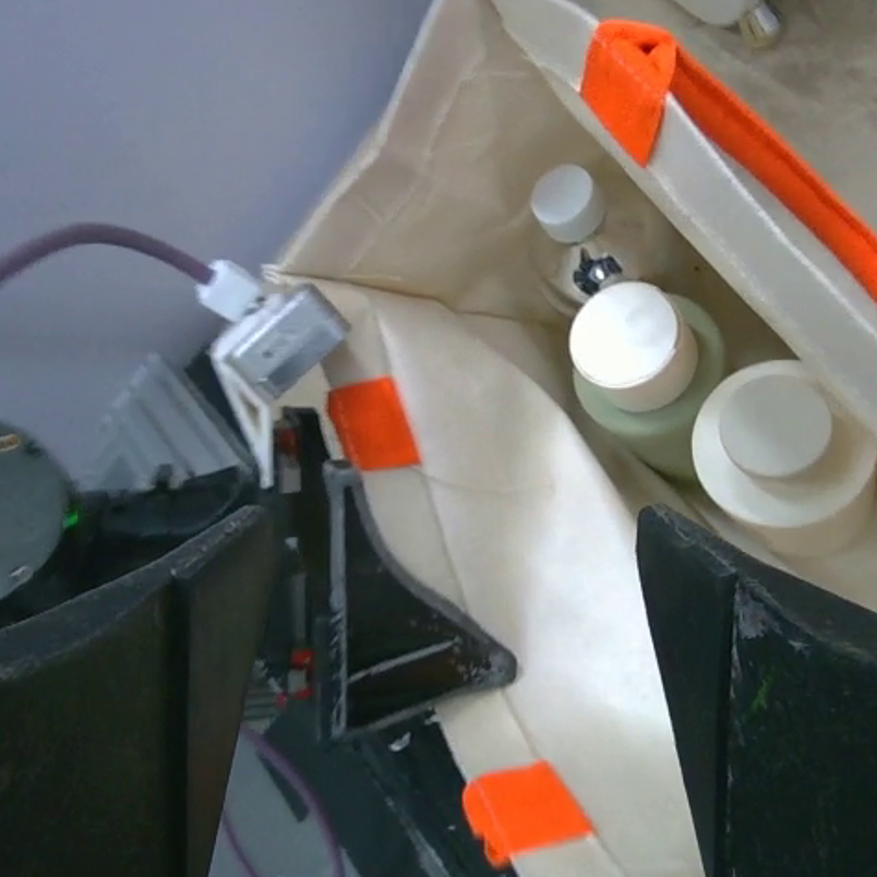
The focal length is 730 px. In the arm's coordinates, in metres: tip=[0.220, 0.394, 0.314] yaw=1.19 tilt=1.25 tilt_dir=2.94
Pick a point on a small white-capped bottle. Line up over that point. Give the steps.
Small white-capped bottle: at (785, 462)
Going straight down, the gripper lands at: (712, 616)
Gap right in the image ~ 0.056 m
Gap up in the image ~ 0.042 m
Image right, in the arm's axes = (cos(yaw), sin(yaw)) = (cos(1.19), sin(1.19)) = (0.372, 0.928)
Image up, in the arm's axes = (-sin(yaw), cos(yaw)) = (-0.928, 0.372)
Move = gap right * image right + gap up * image up = 0.056 * (0.372, 0.928) + 0.042 * (-0.928, 0.372) = (-0.018, 0.068) m
Goal = tip + move = (0.220, 0.394) + (-0.018, 0.068) = (0.202, 0.462) m
Length of the move = sqrt((-0.018)**2 + 0.068**2) = 0.070 m
Lined up to begin with (within 0.02 m)? 0.070 >= 0.02, so no
